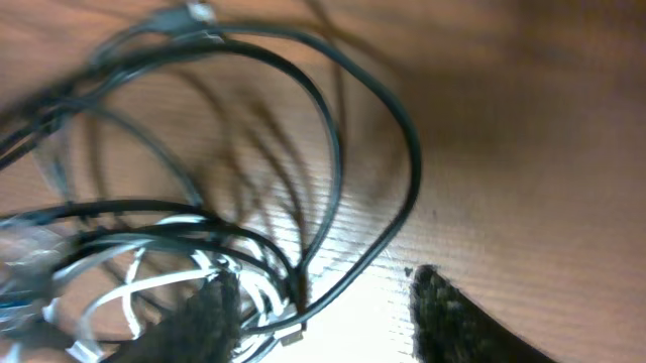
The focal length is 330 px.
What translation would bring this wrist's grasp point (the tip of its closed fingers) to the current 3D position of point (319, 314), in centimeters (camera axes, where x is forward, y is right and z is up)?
(6.8, 0.0, -3.2)

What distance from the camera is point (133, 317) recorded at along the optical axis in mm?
185

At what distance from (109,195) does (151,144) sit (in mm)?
40

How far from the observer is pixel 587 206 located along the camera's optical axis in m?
0.132

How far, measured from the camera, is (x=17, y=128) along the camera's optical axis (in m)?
0.189

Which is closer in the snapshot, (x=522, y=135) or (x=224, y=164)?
(x=522, y=135)

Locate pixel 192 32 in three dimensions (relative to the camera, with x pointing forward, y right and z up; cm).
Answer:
(16.0, -6.3, 7.2)

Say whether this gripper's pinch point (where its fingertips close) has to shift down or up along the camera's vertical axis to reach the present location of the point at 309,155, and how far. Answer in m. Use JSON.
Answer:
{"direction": "up", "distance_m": 0.046}

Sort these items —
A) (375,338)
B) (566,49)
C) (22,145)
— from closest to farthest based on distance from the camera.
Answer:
(566,49), (375,338), (22,145)

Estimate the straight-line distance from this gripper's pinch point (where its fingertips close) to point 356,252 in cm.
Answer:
6.3

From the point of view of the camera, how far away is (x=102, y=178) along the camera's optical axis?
0.592ft

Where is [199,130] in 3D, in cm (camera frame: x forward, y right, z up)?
(16.5, -6.1, 2.5)

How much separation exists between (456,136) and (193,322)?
4.76 inches

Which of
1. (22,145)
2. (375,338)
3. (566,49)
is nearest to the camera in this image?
(566,49)

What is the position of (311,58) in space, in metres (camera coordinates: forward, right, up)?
(0.149, -0.004, 0.055)

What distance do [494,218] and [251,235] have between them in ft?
0.369

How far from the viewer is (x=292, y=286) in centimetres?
16.3

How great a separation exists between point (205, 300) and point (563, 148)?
0.472 ft

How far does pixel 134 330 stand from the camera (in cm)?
18.7

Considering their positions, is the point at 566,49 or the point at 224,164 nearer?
the point at 566,49

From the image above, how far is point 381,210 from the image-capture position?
0.493 ft

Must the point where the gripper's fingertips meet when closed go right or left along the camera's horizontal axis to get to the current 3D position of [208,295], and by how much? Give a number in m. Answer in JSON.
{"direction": "left", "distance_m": 0.028}

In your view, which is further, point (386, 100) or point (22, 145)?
point (22, 145)

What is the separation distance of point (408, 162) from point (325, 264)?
6.2 cm

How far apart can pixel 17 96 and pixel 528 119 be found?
0.265m

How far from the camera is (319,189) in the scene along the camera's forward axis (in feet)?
0.510

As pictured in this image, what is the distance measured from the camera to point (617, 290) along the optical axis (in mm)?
134
